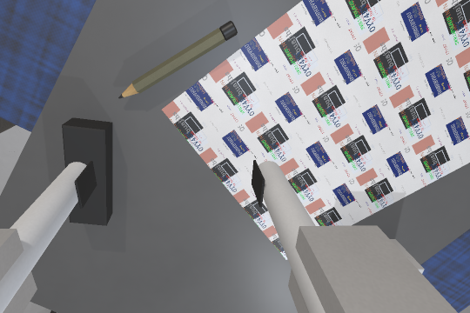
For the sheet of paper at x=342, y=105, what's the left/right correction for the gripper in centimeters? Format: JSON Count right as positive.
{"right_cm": 13.4}
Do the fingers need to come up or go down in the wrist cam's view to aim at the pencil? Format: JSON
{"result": "up"}
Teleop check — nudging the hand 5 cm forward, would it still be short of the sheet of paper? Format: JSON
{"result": true}
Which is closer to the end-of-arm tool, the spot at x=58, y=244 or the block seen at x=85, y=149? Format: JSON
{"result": "block seen at x=85, y=149"}
